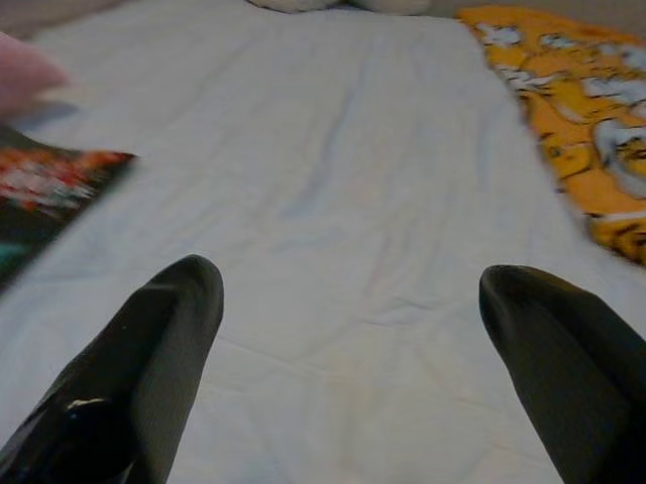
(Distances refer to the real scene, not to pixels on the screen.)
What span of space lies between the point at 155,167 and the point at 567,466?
403 mm

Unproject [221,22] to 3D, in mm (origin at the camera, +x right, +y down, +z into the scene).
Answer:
(-201, -432, 808)

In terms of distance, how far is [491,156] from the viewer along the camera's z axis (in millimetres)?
496

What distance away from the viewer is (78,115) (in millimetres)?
462

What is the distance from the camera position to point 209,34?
75.3 centimetres

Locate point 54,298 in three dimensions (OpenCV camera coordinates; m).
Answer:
(-0.180, 0.039, 0.275)

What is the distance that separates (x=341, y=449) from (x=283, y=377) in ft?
0.172

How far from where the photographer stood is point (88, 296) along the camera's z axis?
28.0cm

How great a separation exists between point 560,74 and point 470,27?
288 mm

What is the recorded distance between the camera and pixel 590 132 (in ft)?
1.793

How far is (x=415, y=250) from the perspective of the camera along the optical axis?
0.352 metres

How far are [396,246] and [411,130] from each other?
233 mm

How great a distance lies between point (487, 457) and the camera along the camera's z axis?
0.233 m

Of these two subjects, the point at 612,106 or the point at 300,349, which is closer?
the point at 300,349

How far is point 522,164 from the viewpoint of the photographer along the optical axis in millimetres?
488

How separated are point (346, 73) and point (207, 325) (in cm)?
64.1

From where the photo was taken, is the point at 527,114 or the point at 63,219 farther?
the point at 527,114

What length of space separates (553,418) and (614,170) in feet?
1.653

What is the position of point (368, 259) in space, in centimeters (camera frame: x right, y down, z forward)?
(3.7, 1.5, 33.7)

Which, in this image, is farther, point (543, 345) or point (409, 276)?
point (409, 276)

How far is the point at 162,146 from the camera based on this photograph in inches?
16.97

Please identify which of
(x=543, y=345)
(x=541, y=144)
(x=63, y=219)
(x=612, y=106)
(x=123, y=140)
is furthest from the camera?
(x=612, y=106)

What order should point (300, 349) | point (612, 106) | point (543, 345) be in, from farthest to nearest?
point (612, 106) → point (300, 349) → point (543, 345)
